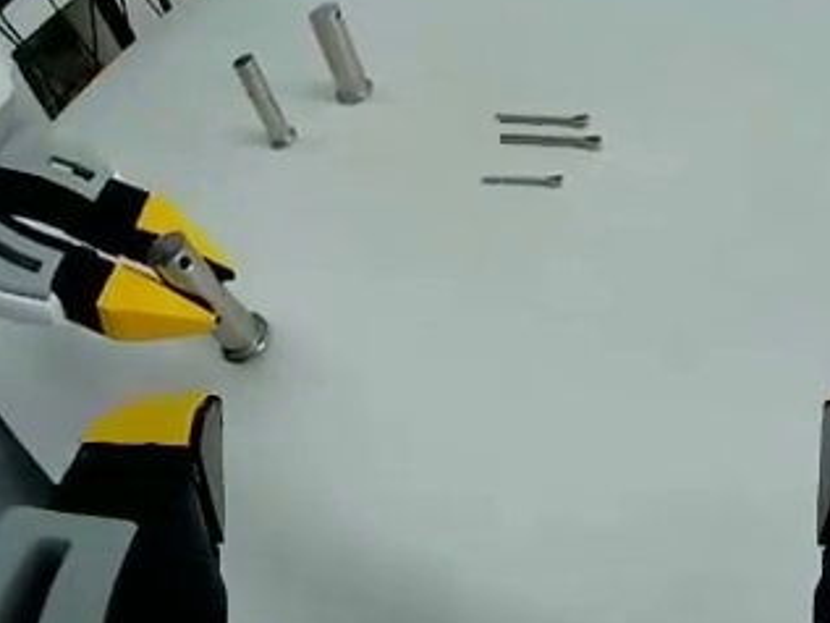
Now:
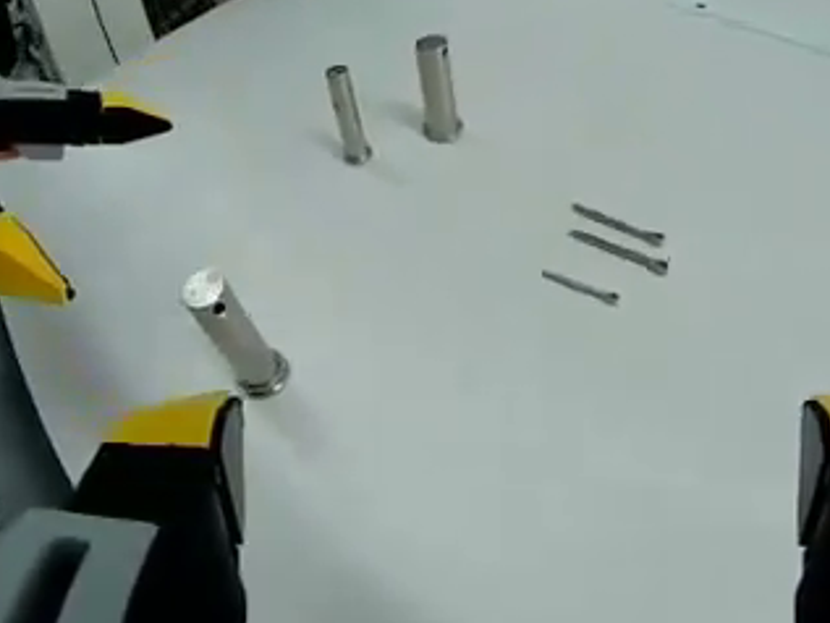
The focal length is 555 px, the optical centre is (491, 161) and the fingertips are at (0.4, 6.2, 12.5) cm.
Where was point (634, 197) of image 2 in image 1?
[550, 95]
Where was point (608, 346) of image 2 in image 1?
[562, 228]
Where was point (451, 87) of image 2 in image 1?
[352, 50]
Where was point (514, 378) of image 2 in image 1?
[485, 276]
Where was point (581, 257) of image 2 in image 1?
[515, 155]
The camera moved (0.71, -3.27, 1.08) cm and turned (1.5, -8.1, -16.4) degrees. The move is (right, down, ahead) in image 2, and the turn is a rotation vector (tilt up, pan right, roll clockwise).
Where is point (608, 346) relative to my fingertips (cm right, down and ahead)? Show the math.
Match in image 1: (562, 228)
Lens distortion: too large to triangulate
Depth ≈ 22.7 cm
Right of the camera ≈ 5.1 cm
Down from the camera ≈ 8.0 cm
Offset = (right, down, depth) - fingertips = (5.1, 8.0, 22.7) - (0.4, 6.2, 12.5) = (4.7, 1.8, 10.2) cm
Between the fingers? no
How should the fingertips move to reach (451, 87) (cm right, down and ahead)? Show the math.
Match in image 1: (352, 50)
Lens distortion: too large to triangulate
Depth ≈ 33.0 cm
Right of the camera = (x - centre x) · depth / focal length = (451 - 491) · 33.0 / 555 = -2.4 cm
Down from the camera = (y - centre y) · depth / focal length = (87 - 161) · 33.0 / 555 = -4.4 cm
Offset = (right, down, depth) - fingertips = (-2.4, -4.4, 33.0) - (0.4, 6.2, 12.5) = (-2.8, -10.6, 20.5) cm
Between the fingers? no
